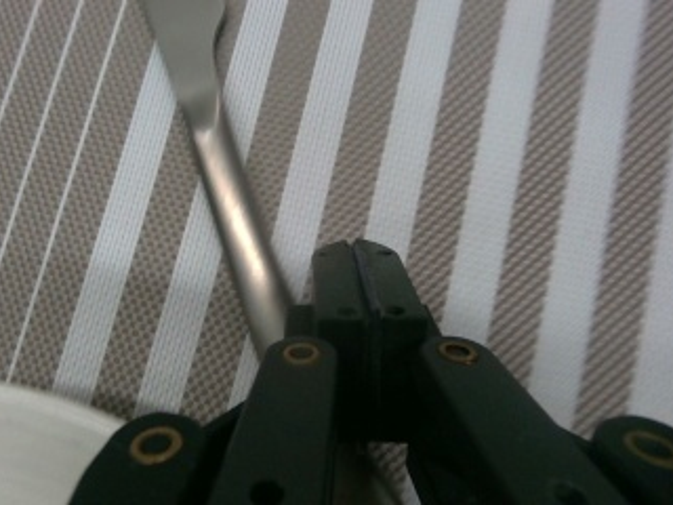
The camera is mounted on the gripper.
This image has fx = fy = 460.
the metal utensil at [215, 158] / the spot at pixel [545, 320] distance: 3.5 inches.
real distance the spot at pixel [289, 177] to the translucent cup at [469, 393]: Not visible.
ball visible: No.
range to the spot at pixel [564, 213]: 4.5 inches.
